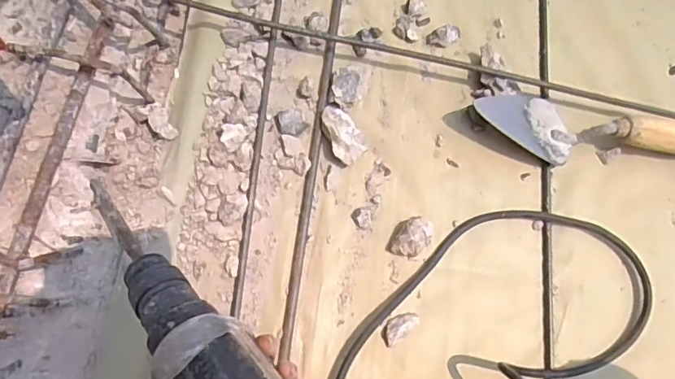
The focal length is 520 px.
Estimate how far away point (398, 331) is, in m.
0.483
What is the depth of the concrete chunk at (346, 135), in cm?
52.5
